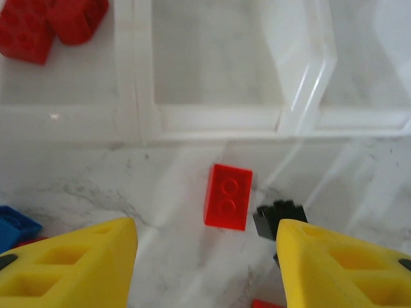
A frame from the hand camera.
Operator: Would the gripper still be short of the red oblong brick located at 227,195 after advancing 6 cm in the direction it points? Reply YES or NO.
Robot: YES.
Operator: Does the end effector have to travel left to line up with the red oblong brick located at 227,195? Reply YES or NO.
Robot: NO.
